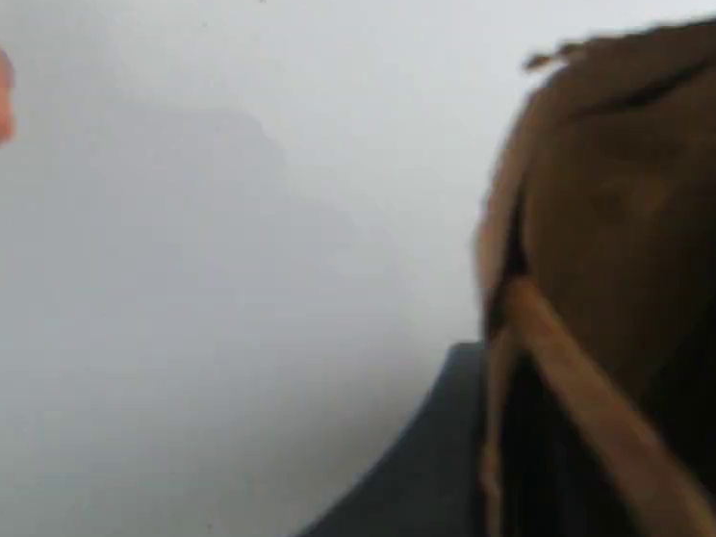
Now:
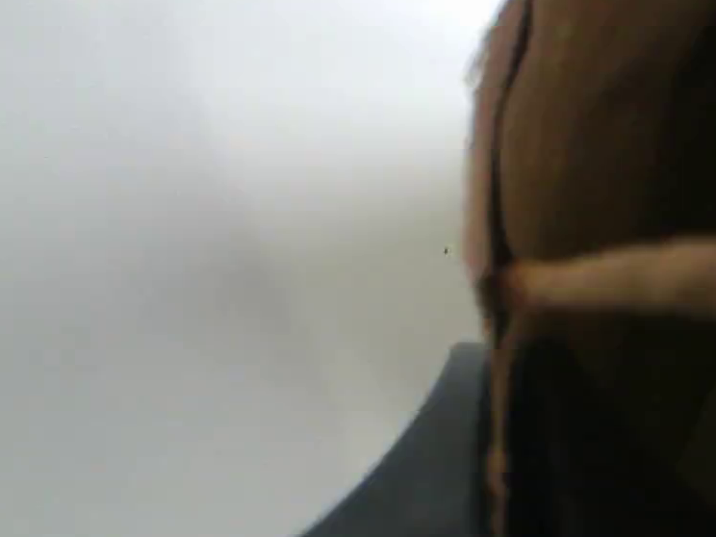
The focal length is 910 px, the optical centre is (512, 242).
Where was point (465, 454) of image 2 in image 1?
on the gripper
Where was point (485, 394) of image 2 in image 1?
on the gripper
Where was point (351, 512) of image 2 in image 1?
on the gripper
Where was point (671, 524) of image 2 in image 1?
on the gripper
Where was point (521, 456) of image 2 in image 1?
on the gripper
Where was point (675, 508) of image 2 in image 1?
on the gripper
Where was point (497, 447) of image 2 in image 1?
on the gripper
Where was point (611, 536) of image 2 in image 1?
on the gripper
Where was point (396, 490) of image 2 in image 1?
on the gripper
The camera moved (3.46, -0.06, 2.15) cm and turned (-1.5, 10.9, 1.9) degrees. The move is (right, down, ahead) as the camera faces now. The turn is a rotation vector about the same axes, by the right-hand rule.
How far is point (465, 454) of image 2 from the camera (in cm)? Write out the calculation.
Match in image 1: it moves with the camera, so can't triangulate
Depth by eye ~ 8.6 cm
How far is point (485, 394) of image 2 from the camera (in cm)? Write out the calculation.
Match in image 1: it moves with the camera, so can't triangulate
Depth by eye ~ 9.9 cm
